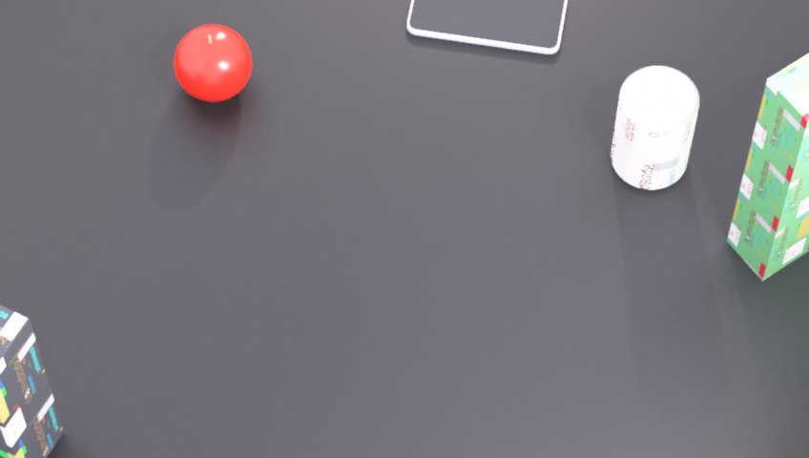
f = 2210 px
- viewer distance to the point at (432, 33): 7.3 ft
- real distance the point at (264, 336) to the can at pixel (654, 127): 1.3 ft
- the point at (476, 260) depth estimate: 6.9 ft
